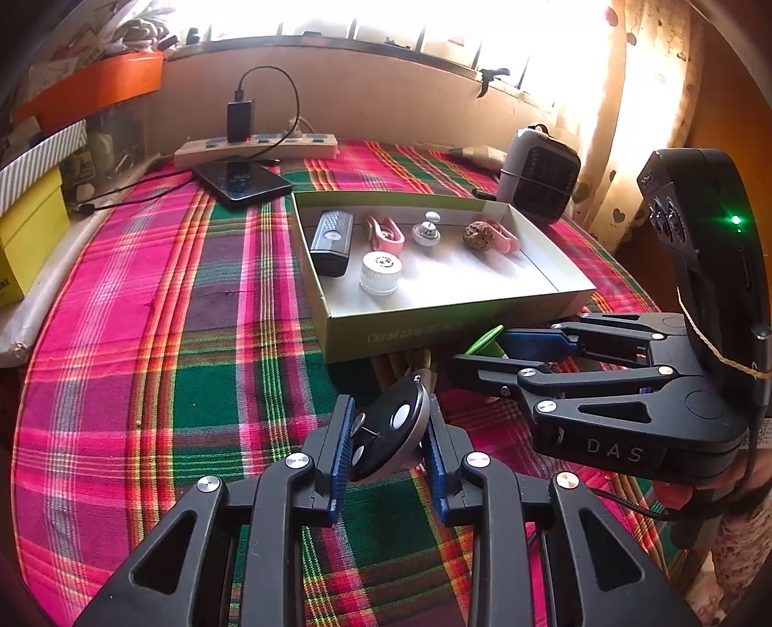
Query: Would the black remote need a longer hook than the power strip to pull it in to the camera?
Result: No.
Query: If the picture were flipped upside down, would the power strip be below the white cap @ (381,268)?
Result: Yes.
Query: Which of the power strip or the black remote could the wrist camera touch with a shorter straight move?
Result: The black remote.
